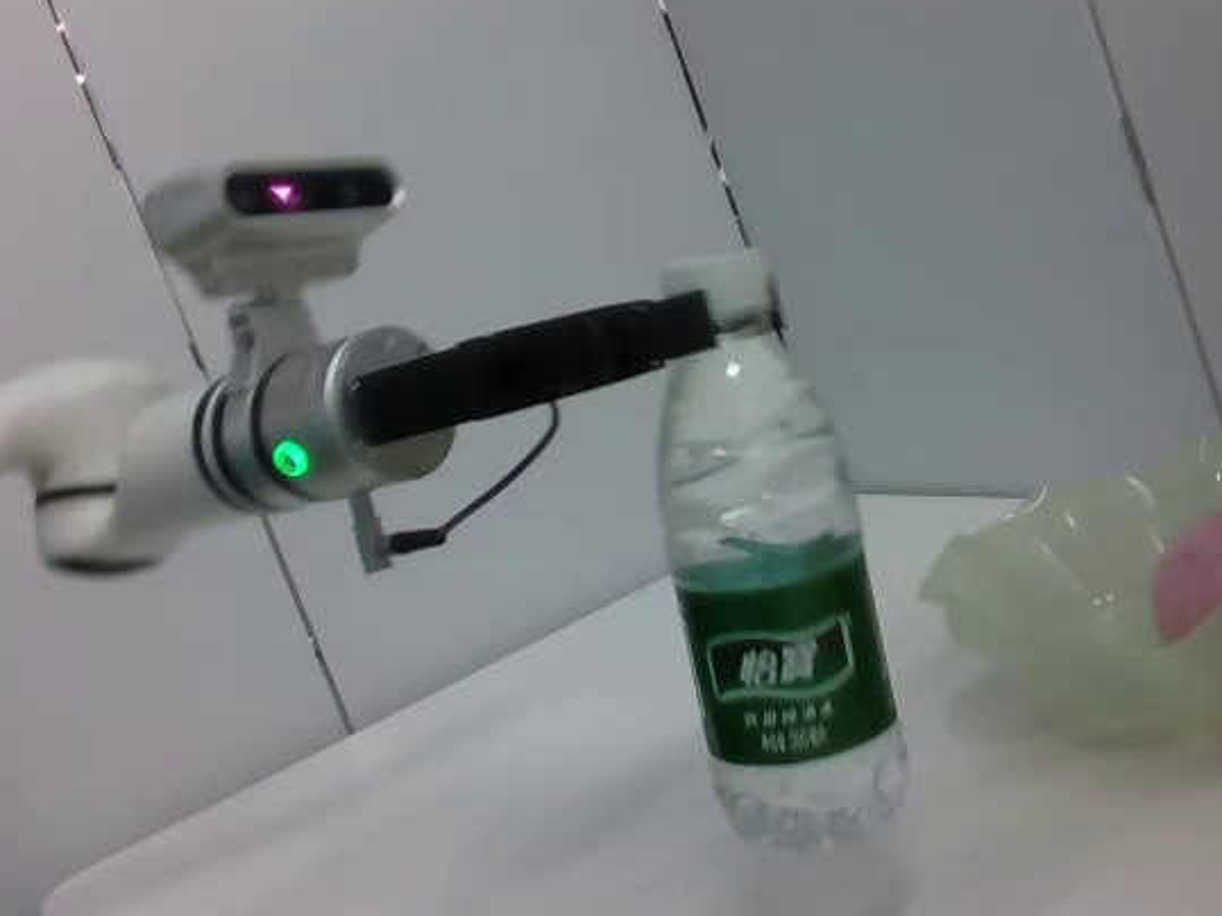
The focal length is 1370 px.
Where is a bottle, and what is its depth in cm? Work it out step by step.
Position in the image: (758, 506)
Edge pixels: (708, 258), (825, 845)
Size in pixels = sqrt((825 - 708)^2 + (845 - 258)^2) = 599 px
Real size ≈ 18.6 cm
Distance = focal length * real size / size in pixels = 1370 * 18.6 / 599 = 42.5 cm
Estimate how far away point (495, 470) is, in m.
0.968
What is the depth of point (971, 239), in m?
0.823
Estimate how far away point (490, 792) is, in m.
0.714
